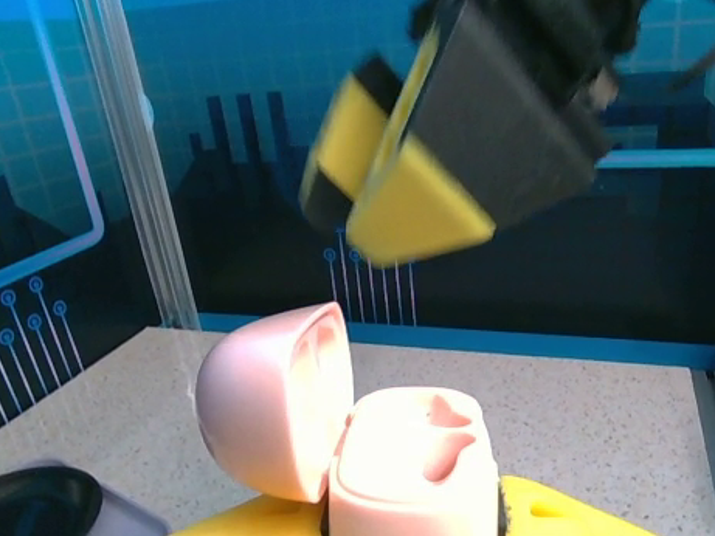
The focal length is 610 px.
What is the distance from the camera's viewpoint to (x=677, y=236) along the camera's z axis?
2.055 ft

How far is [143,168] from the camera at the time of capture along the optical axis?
0.82 meters

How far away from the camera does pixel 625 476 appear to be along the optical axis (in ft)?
1.54

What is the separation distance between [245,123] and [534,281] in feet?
1.33

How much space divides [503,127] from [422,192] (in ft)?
0.09

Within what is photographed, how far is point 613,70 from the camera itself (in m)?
0.19

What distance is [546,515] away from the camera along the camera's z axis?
0.246ft

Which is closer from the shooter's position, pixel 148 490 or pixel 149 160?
pixel 148 490

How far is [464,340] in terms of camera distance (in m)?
0.75

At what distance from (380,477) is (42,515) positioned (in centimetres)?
54.5

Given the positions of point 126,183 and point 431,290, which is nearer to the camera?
point 431,290

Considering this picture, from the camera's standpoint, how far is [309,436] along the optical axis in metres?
0.07

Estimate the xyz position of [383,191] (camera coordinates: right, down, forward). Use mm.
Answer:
(7, -20, 163)

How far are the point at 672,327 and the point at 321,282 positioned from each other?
0.44m

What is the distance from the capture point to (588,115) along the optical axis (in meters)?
0.17

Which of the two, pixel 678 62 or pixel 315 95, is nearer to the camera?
pixel 678 62

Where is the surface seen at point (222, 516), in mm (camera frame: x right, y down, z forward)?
(-17, 31, 75)

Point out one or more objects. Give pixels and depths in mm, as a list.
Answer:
- lid [276,402]: 68 mm
